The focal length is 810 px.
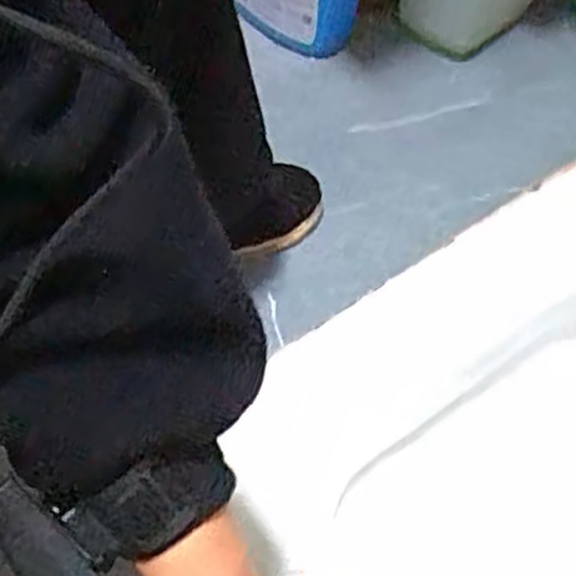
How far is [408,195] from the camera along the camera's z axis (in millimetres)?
837

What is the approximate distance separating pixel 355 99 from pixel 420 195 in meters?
0.138

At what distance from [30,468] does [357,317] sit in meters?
0.474

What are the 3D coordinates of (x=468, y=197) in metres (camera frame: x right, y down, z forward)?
(0.182, -0.092, 0.834)

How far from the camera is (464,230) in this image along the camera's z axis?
2.659 ft

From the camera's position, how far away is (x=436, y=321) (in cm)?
80.7

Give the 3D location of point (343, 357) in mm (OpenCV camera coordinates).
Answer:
(53, 66, 779)

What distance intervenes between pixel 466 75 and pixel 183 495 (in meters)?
0.706

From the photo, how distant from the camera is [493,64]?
3.033 ft

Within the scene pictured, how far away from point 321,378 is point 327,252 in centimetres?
12.5

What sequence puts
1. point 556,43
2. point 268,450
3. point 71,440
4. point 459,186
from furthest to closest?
point 556,43 → point 459,186 → point 268,450 → point 71,440

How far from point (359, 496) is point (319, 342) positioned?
0.517ft

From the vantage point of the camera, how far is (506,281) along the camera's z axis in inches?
32.69

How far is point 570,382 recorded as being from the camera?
80.6cm

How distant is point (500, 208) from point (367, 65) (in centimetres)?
22.8

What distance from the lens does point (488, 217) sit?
82.6cm

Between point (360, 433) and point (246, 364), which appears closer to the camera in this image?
point (246, 364)

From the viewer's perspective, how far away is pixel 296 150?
0.855m

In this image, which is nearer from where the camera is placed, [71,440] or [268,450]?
[71,440]

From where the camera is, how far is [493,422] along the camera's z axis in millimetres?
807

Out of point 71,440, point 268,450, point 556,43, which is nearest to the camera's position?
point 71,440

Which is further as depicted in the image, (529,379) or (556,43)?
(556,43)

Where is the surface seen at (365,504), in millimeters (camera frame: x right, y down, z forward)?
(75, 209, 787)
